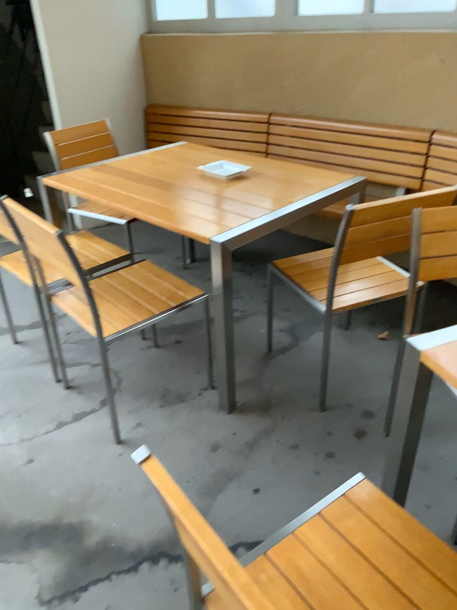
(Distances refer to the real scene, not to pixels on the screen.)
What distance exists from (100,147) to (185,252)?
0.81m

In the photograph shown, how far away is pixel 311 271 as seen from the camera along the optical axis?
2.13 m

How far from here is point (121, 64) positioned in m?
3.53

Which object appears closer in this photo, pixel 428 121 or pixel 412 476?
pixel 412 476

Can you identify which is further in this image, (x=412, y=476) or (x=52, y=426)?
(x=52, y=426)

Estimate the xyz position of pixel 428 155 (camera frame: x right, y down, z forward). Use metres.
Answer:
(1.06, -0.75, 2.66)

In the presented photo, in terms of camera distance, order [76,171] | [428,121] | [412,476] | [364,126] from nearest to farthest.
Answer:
[412,476], [76,171], [428,121], [364,126]

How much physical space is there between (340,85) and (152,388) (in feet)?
6.79

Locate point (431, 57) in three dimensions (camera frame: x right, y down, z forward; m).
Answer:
(1.03, -1.22, 2.56)

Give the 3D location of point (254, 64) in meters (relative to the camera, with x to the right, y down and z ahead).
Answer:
(0.18, -1.51, 3.27)

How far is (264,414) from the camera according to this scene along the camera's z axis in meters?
1.98

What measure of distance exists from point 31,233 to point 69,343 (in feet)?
2.71

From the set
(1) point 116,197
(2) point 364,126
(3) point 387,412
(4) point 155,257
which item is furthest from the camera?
(4) point 155,257

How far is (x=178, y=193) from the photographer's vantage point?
2045 millimetres

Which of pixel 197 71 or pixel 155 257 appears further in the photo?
pixel 197 71

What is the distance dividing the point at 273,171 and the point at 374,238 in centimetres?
78

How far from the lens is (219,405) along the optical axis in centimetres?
201

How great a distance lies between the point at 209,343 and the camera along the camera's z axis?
2.28 metres

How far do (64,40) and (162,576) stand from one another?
3084 millimetres

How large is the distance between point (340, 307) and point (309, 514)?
2.99 feet

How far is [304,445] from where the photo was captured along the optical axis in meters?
1.83

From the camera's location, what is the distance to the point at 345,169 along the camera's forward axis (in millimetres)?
2965

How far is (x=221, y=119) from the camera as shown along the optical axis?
11.5 feet
